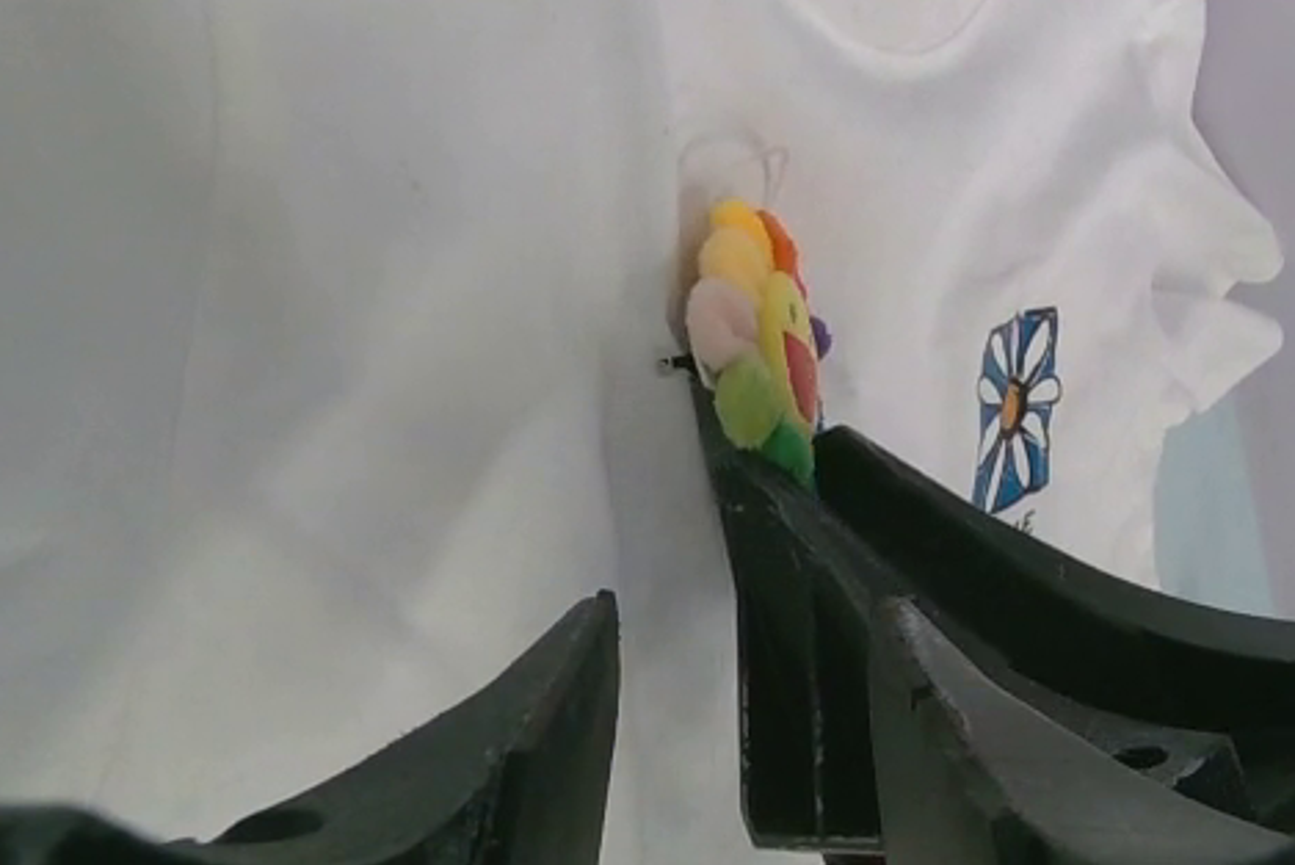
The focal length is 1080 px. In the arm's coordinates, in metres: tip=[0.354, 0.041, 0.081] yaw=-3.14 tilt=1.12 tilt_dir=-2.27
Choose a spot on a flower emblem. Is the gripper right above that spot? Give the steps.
Flower emblem: pixel (1014, 391)
Where the gripper would land: (432, 573)
Error right in the picture ≈ 0.254 m
Error up in the picture ≈ 0.027 m
Picture right, in the arm's axes = (cos(yaw), sin(yaw)) = (cos(-3.14), sin(-3.14)) = (-1.000, -0.002)
Picture up, in the arm's axes = (-sin(yaw), cos(yaw)) = (0.002, -1.000)
Move = error right × picture right + error up × picture up = 0.254 × (-1.000, -0.002) + 0.027 × (0.002, -1.000) = (-0.254, -0.028) m
Target = tip + move = (0.354, 0.041) + (-0.254, -0.028) = (0.100, 0.013) m
Distance to move = √((-0.254)² + (-0.028)²) = 0.256 m
Lined up (within 0.02 m)? 0.256 ≥ 0.02, so no
